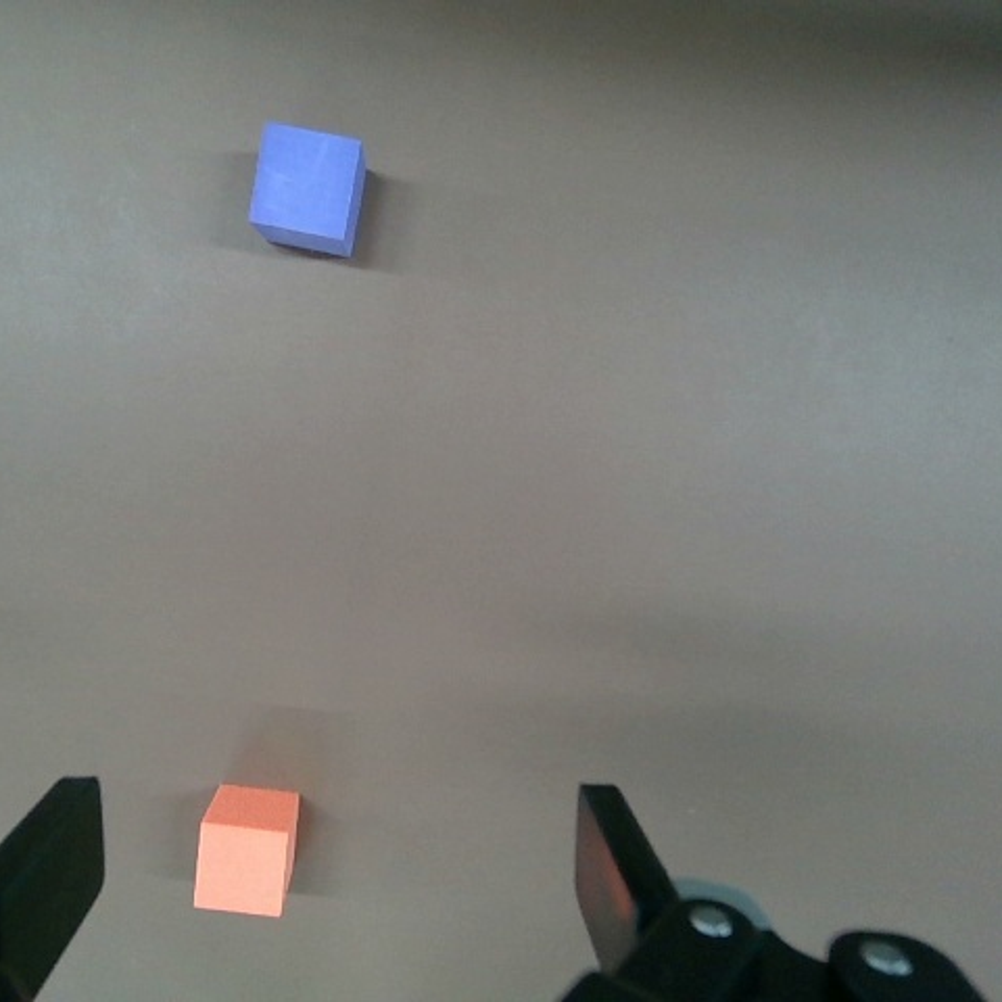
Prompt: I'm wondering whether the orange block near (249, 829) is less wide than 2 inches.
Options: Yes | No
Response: No

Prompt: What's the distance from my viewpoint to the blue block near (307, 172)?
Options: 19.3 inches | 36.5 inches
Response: 19.3 inches

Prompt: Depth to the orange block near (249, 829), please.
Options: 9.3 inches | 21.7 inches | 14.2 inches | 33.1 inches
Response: 21.7 inches

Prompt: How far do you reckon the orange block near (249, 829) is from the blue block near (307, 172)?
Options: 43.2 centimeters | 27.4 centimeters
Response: 43.2 centimeters

